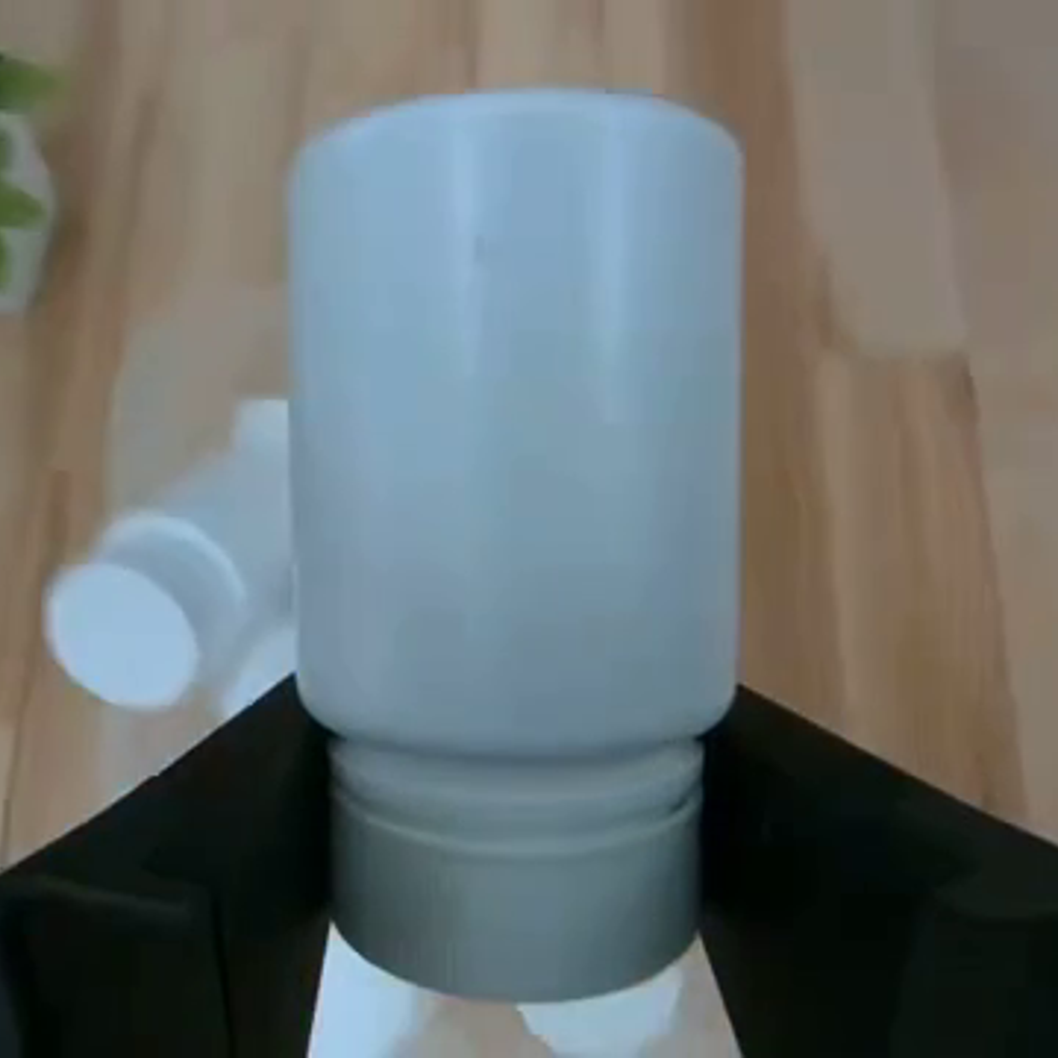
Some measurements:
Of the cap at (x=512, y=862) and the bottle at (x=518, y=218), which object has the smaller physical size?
cap
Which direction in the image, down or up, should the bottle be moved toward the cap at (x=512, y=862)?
down
